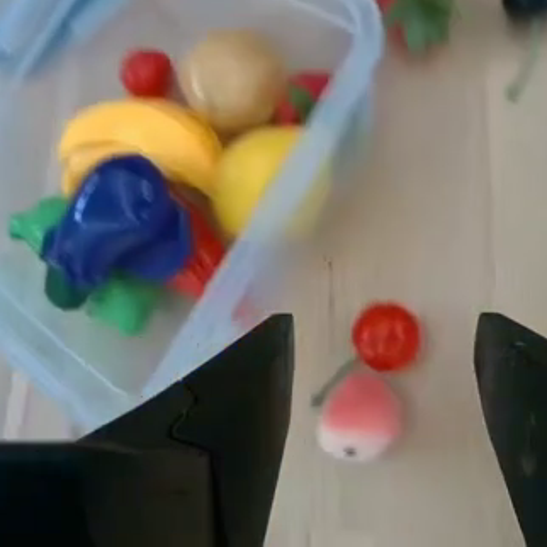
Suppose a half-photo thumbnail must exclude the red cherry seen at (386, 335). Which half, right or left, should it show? left
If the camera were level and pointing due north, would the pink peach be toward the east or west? east
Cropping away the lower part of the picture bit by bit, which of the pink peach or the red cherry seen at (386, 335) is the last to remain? the red cherry
